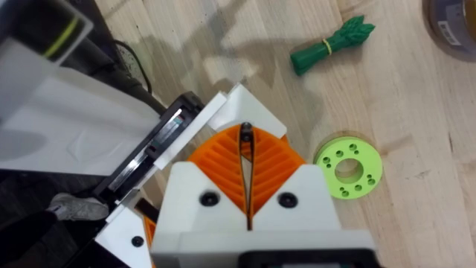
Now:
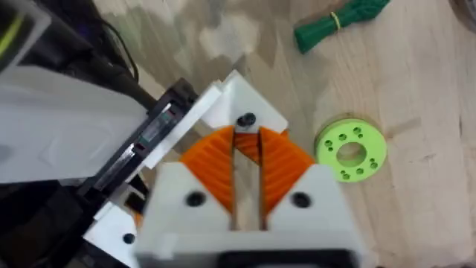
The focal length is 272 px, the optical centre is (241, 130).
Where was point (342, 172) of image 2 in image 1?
[341, 189]
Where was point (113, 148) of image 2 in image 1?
[128, 149]
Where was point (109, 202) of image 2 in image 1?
[121, 205]
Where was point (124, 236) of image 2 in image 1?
[133, 239]
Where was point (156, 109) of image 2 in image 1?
[168, 113]
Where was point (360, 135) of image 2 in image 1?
[356, 152]
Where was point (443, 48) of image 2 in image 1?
[426, 70]
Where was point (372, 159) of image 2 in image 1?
[369, 175]
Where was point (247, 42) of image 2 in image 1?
[248, 66]
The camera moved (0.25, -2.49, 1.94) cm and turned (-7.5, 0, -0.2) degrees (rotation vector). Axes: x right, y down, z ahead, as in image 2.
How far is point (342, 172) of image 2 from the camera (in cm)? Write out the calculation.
Match in image 1: (341, 189)
Lens distortion: small
Corrected for the turn = (341, 189) rotated by (7.5, 0, 0.2) degrees = (339, 153)
Disparity in y = 153 - 172 = -19 px
Pixels from centre = 153 - 130 = 23 px
Depth = (focal length * move down - pixels from centre * move ahead) / disparity = (272 * (-2.49) - 23 * 1.94) / (-19) = (-677.28 - 44.62) / (-19) = -721.9 / (-19) = 38.0 cm
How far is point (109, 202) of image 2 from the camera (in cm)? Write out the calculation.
Match in image 1: (121, 205)
Lens distortion: small
Corrected for the turn = (121, 205) rotated by (7.5, 0, 0.2) degrees = (124, 167)
Disparity in y = 167 - 202 = -35 px
Pixels from centre = 167 - 130 = 37 px
Depth = (focal length * move down - pixels from centre * move ahead) / disparity = (272 * (-2.49) - 37 * 1.94) / (-35) = (-677.28 - 71.78) / (-35) = -749.06 / (-35) = 21.4 cm
